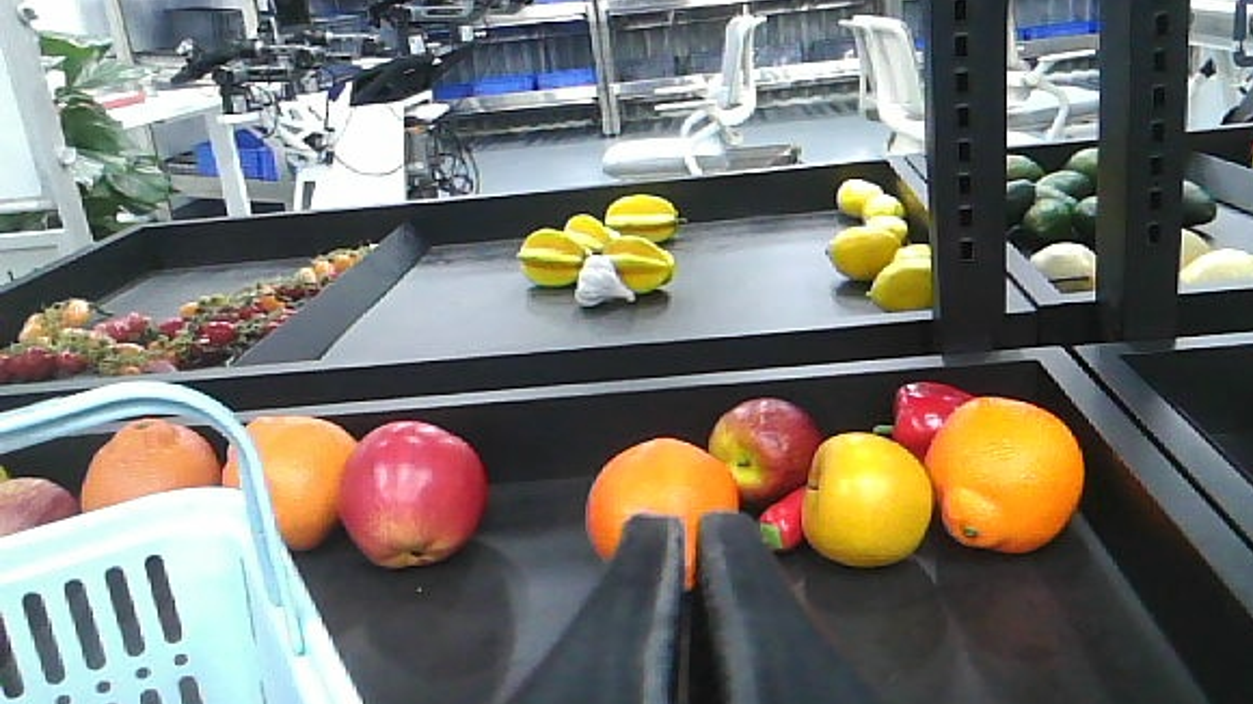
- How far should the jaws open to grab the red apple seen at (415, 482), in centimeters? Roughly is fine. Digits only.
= 9
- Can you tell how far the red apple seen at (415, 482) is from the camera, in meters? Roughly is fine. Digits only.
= 0.70
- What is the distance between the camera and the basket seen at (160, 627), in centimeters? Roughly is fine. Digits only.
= 51
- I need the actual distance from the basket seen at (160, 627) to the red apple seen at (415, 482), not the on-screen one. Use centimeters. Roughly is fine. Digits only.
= 21
